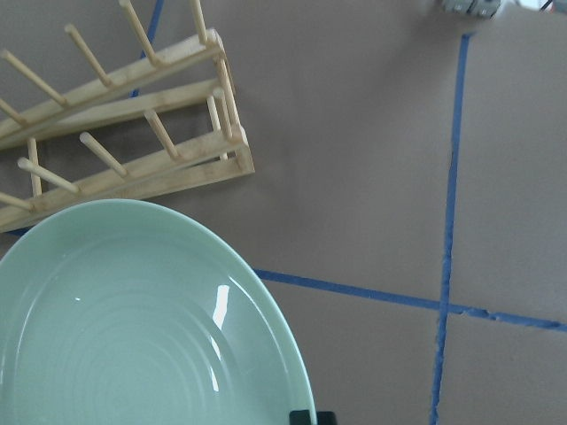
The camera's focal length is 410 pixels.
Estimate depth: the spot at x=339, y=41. Roughly 53.2 cm.
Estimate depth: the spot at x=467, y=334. Roughly 45.1 cm.
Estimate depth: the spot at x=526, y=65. Roughly 52.7 cm.
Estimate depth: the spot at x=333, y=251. Roughly 47.0 cm.
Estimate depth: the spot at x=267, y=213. Roughly 47.9 cm.
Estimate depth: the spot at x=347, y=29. Roughly 53.6 cm.
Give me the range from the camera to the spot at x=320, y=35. Roughly 53.3 cm.
